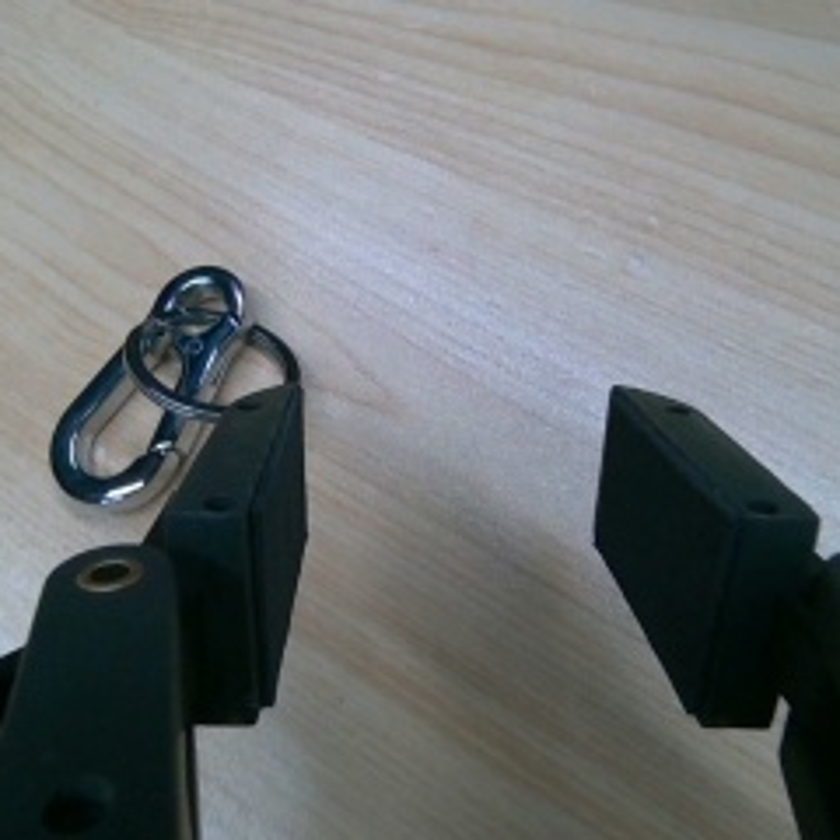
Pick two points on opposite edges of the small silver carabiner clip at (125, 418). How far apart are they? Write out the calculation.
True size ≈ 4.4 cm
Opposite edges: (56, 476), (248, 318)
Apparent size = √((248 - 56)² + (476 - 318)²) = 249 px
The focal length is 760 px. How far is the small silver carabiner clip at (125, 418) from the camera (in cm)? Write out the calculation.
Distance = focal length · true size / apparent size = 760 · 4.4 / 249 = 13.4 cm
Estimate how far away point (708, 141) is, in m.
0.151
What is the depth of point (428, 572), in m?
0.124
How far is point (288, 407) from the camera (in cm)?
9.6
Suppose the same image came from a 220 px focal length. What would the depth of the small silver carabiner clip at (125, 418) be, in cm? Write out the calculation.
Distance = focal length · true size / apparent size = 220 · 4.4 / 249 = 3.9 cm
